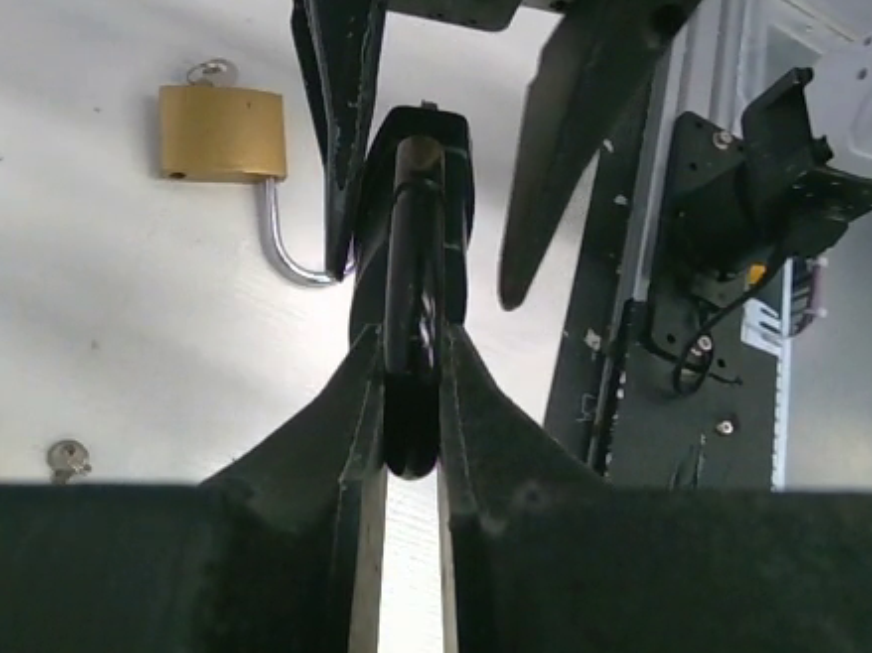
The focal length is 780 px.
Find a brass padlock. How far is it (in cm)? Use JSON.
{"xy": [219, 130], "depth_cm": 41.3}
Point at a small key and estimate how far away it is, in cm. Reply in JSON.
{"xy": [70, 457], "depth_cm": 34.0}
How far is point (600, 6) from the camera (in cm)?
16.4
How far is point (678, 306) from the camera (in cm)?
50.2
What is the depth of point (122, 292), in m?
0.379
